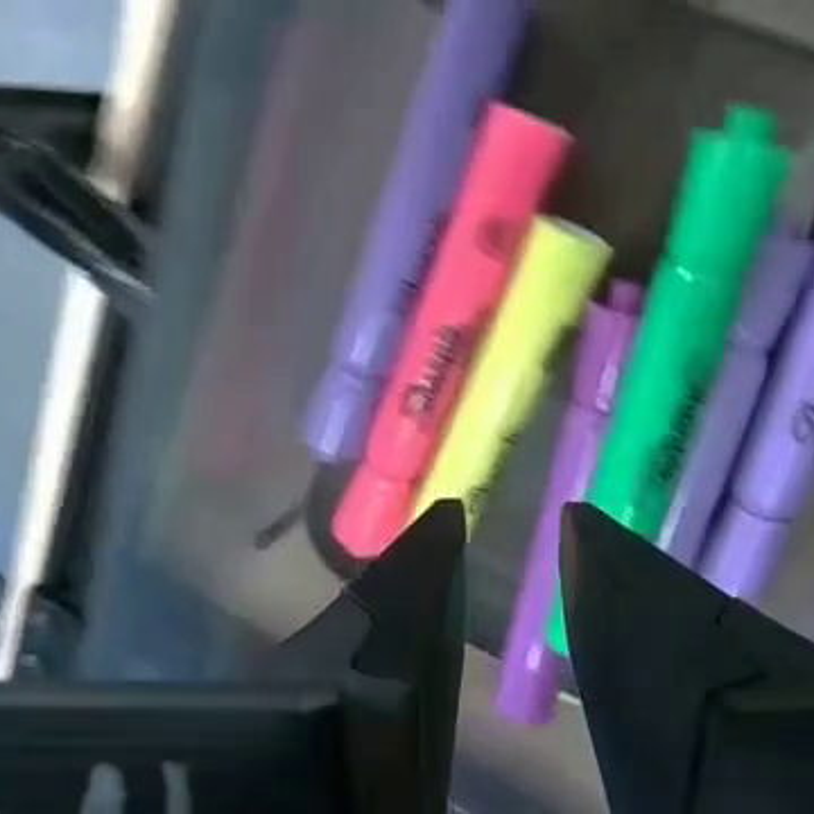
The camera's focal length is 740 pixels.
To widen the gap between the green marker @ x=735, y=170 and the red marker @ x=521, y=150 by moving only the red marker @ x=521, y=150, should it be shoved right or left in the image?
Left
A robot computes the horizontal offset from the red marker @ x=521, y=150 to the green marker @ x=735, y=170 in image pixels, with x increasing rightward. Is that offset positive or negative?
Positive
